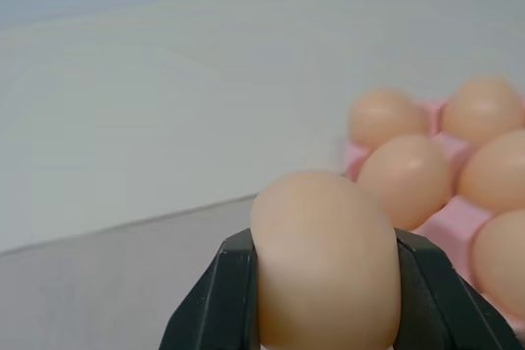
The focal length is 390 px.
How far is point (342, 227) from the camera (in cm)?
8.0
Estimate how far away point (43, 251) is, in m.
0.206
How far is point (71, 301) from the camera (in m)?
0.181
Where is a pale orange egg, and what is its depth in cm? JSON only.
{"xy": [486, 108], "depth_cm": 18.3}
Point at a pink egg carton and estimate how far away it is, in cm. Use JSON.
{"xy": [453, 225], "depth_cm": 14.9}
